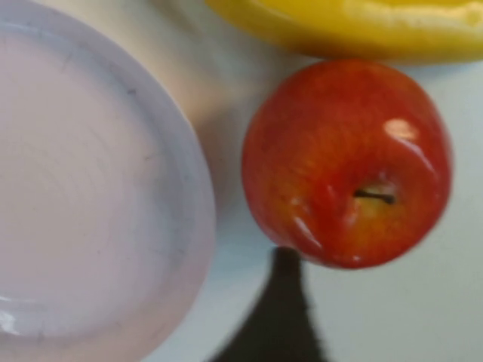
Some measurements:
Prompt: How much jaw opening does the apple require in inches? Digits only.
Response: 2.9

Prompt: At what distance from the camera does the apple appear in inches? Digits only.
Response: 5.9

